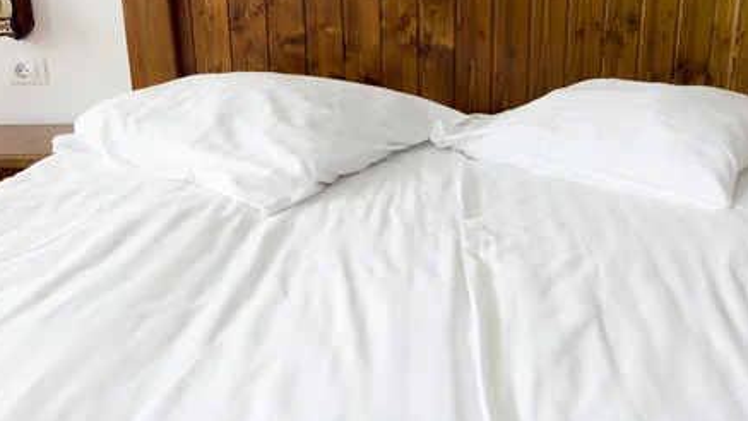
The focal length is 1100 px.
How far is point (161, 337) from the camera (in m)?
1.646
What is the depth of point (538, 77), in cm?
273.9
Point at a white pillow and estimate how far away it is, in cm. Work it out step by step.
Pixel: (259, 132)
Edges: (81, 136), (461, 118)
Size in the image = sqrt((461 - 81)**2 + (136 - 118)**2) = 380 px
Actual size ~ 78.3 cm
Depth = focal length * actual size / size in the image = 1100 * 78.3 / 380 = 226.7 cm
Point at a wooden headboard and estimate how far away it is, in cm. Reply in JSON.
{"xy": [457, 5], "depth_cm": 268.1}
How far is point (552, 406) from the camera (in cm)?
151.9
